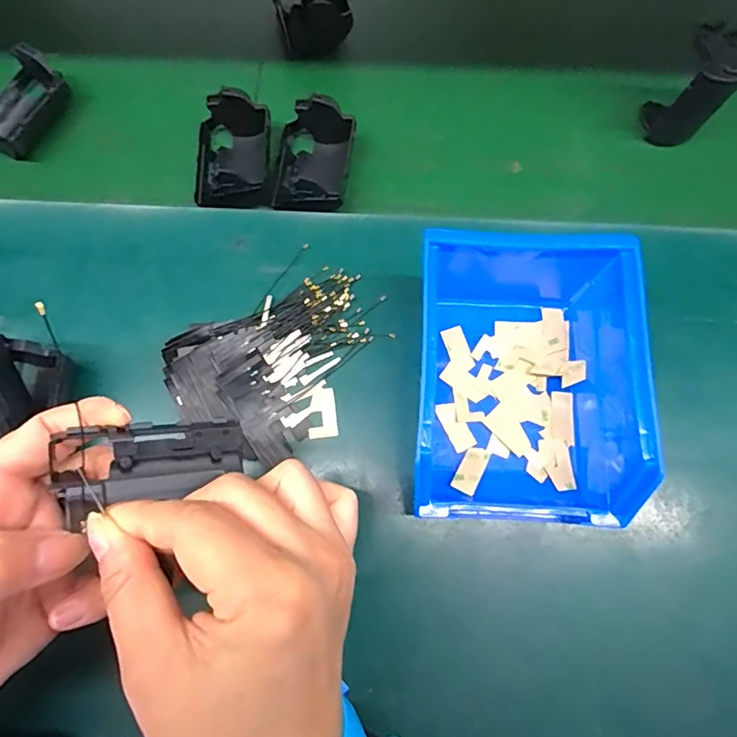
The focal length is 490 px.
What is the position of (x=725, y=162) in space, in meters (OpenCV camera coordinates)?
(0.255, -0.147, 0.348)

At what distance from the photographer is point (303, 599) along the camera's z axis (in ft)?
0.446

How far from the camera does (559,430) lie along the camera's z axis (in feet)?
0.931

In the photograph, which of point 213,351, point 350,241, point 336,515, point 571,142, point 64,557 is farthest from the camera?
point 571,142

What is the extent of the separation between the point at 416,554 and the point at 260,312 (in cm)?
17.2

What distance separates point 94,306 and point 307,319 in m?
0.145

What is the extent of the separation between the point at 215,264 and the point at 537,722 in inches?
12.80

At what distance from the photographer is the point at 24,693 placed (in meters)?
0.259

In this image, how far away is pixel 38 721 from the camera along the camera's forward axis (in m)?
0.254

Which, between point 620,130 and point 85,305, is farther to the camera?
point 620,130

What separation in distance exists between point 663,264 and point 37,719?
0.439 m

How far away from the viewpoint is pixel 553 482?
27.5cm

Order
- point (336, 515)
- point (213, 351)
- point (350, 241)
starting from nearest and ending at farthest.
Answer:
point (336, 515) → point (213, 351) → point (350, 241)

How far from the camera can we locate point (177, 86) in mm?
392

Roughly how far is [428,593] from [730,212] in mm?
329

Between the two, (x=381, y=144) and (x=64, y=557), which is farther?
(x=381, y=144)

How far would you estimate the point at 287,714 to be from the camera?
0.452ft

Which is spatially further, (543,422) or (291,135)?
(291,135)

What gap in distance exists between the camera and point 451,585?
0.273m

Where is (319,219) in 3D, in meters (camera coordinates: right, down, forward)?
(-0.033, -0.099, 0.324)

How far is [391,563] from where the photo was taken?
0.274 metres

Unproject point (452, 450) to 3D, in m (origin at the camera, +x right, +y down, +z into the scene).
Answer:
(0.049, 0.048, 0.283)

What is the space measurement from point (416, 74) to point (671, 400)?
0.950 ft
